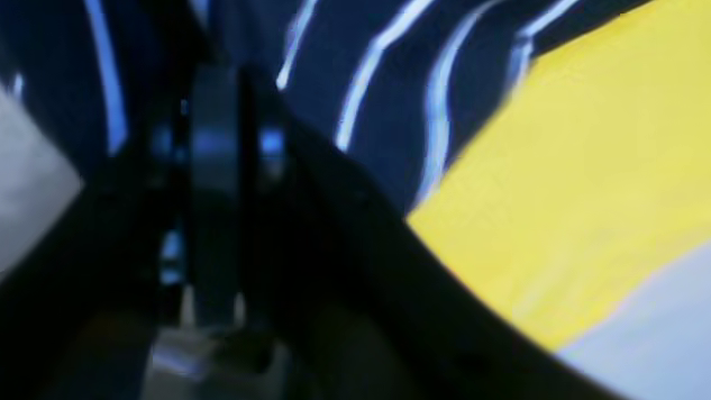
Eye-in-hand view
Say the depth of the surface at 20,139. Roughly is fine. The surface at 20,139 sits about 19 cm away.
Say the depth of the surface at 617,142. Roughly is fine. The surface at 617,142 sits about 28 cm away.
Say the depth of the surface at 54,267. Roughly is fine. The surface at 54,267 sits about 7 cm away.
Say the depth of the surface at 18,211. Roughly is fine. The surface at 18,211 sits about 20 cm away.
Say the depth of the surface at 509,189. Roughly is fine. The surface at 509,189 sits about 27 cm away.
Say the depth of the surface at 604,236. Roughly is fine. The surface at 604,236 sits about 31 cm away.
